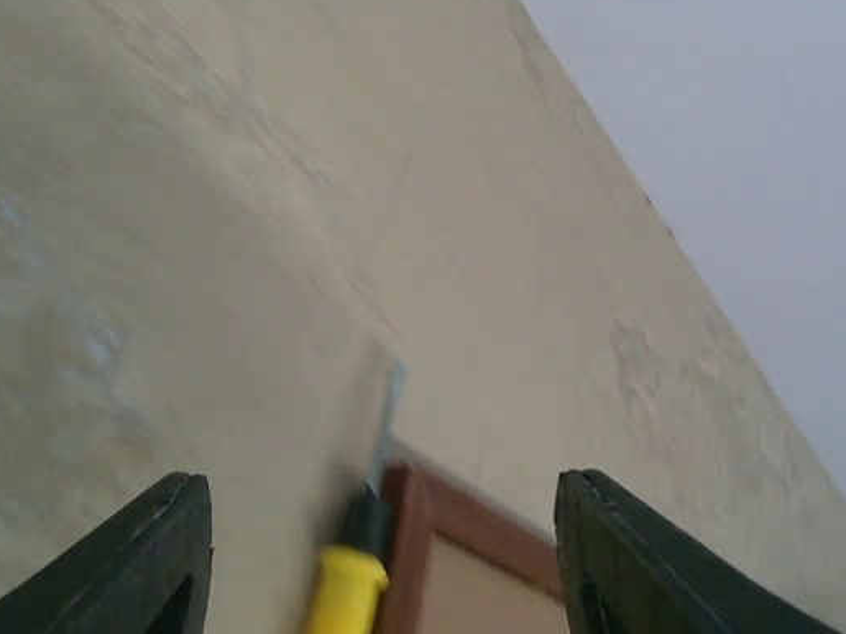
[request] How far does the screwdriver at (352, 578) sit to either side of the jaws?
[reply] Left 0.3 inches.
[request] How far forward along the gripper's axis does the screwdriver at (352, 578) sit relative to the gripper's fingertips?
[reply] Around 2.1 inches.
